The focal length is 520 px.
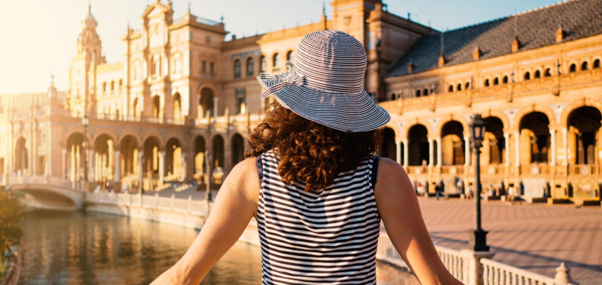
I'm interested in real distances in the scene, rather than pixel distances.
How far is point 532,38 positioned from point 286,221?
133ft

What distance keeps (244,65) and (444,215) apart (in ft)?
123

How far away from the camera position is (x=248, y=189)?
5.79 feet

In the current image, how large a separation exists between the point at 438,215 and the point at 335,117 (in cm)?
2188

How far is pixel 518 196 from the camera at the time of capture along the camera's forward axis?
30.0 m

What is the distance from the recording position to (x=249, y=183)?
1767 mm

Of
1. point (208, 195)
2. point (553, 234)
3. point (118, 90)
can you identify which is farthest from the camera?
point (118, 90)

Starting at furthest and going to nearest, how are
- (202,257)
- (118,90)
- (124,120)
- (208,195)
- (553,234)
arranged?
(118,90), (124,120), (208,195), (553,234), (202,257)

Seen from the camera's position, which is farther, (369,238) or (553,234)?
(553,234)

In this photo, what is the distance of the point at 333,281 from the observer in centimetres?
177

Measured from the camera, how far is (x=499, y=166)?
3307 cm

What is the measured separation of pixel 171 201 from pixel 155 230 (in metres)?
2.64

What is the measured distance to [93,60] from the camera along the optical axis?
71.0m

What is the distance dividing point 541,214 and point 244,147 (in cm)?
3328

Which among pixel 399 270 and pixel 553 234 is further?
pixel 553 234

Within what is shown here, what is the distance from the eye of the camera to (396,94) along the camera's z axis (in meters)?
45.3

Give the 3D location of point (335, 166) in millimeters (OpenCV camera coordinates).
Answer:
(116, 82, 1753)

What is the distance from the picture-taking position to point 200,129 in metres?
52.2

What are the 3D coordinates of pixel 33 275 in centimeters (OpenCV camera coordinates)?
(-843, 418, 1627)

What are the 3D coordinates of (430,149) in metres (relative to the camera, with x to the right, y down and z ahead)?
(9.02, 0.48, 36.77)

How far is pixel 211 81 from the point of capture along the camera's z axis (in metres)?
56.6

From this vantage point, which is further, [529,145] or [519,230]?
[529,145]

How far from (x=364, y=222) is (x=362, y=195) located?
0.10 meters
